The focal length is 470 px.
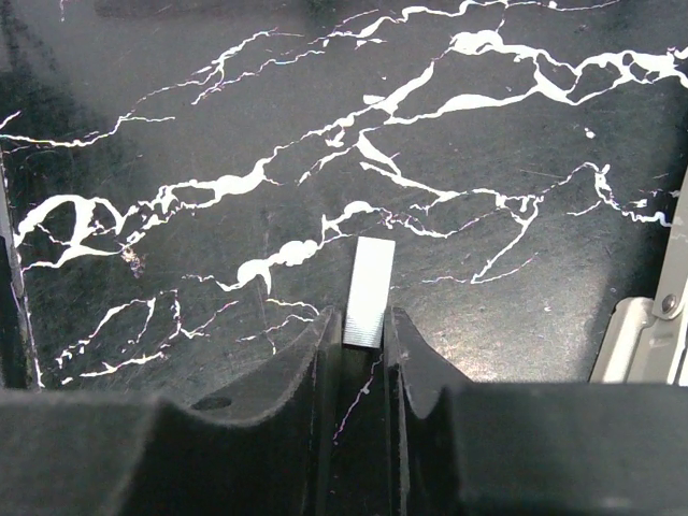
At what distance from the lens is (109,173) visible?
176 millimetres

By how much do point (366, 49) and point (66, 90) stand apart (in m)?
0.116

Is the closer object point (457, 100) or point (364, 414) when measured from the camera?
point (364, 414)

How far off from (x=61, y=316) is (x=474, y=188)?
0.483 ft

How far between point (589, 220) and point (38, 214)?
195 millimetres

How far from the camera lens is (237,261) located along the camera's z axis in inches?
6.43

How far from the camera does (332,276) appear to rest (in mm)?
159

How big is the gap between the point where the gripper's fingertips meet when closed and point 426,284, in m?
0.025

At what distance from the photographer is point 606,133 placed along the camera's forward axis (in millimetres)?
167

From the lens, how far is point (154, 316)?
0.160 metres

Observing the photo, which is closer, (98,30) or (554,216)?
(554,216)

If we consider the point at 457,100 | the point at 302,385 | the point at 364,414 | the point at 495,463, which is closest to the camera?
the point at 495,463

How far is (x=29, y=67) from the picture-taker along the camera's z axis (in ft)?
0.631

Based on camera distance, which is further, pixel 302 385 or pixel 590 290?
pixel 590 290

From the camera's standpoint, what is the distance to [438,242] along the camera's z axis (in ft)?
0.525

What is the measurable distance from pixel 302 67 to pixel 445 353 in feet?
0.398

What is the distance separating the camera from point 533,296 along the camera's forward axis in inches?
5.99

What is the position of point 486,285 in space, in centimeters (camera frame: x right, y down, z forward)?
(4.8, 0.9, 15.5)

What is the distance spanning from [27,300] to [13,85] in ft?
0.285

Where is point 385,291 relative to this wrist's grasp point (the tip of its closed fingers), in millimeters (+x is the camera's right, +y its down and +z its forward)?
(8, -8, 6)

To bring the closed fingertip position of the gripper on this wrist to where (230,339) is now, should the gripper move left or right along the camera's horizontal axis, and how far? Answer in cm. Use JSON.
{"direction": "left", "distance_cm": 4.2}

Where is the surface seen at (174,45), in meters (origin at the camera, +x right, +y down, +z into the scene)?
(-0.066, -0.084, 0.191)

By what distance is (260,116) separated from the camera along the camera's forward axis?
0.179 meters

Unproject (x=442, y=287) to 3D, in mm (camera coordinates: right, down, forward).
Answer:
(33, 10, 155)

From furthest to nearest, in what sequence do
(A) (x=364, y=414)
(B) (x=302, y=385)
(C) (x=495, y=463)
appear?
(A) (x=364, y=414) > (B) (x=302, y=385) > (C) (x=495, y=463)

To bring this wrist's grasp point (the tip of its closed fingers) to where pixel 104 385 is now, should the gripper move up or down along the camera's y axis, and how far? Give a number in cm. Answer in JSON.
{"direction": "down", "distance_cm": 2.2}

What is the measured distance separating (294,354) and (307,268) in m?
0.060
